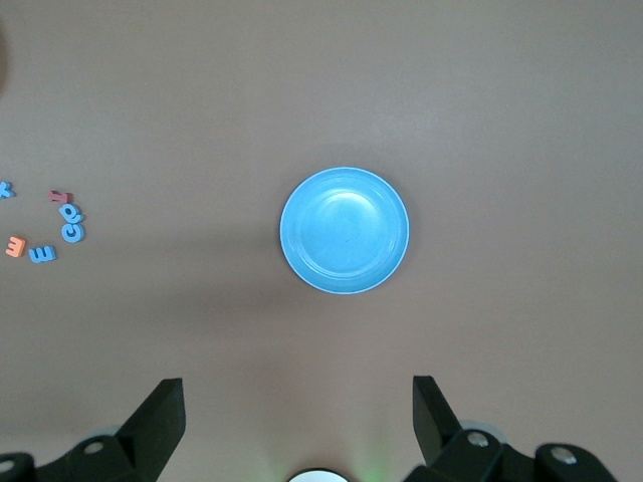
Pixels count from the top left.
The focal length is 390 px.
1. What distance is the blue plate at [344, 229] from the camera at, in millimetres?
614 millimetres
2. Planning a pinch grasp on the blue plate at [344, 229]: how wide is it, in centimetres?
19.9 centimetres
